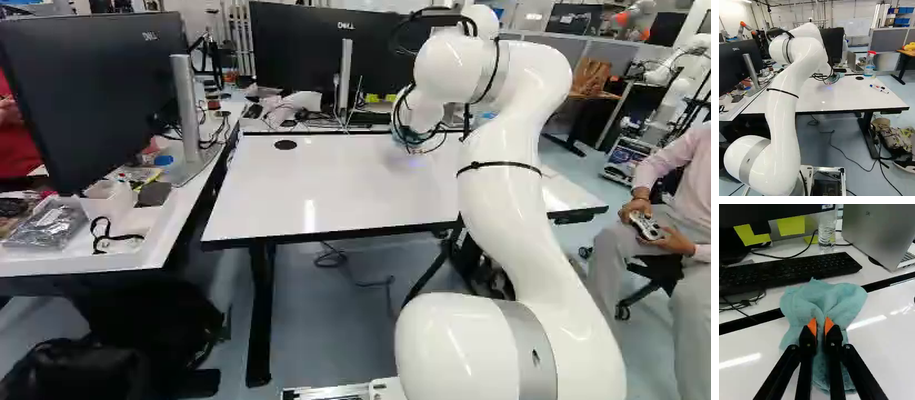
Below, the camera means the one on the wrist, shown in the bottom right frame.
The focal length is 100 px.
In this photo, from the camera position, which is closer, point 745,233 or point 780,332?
point 780,332

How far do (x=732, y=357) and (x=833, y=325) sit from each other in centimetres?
19.8

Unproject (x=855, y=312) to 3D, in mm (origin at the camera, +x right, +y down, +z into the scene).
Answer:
(76, 21, 189)

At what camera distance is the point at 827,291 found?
0.650 ft

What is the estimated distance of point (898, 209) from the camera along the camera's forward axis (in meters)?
0.222

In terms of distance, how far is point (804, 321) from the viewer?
6.82 inches

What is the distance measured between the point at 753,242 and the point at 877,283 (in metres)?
0.389

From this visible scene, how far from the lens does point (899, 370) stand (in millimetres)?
154

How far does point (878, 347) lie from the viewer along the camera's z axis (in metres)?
0.179

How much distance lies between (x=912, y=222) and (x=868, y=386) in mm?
329

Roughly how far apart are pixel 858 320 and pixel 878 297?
97mm

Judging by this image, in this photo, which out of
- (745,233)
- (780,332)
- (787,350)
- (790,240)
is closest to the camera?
(787,350)

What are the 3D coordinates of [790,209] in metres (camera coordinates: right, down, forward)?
(-0.060, -0.212, 0.229)

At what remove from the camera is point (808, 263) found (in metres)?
0.314

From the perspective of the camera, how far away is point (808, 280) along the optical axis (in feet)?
0.970

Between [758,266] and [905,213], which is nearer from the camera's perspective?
[905,213]

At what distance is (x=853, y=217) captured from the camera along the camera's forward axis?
36.0 cm

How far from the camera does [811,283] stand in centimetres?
22.4

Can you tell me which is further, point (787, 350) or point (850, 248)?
point (850, 248)

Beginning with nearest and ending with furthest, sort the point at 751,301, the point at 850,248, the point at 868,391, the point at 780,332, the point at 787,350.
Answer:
the point at 868,391 → the point at 787,350 → the point at 780,332 → the point at 751,301 → the point at 850,248

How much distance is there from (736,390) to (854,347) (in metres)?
0.212

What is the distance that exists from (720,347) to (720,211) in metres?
0.269

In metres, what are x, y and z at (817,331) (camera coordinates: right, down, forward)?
(0.001, 0.043, 0.141)
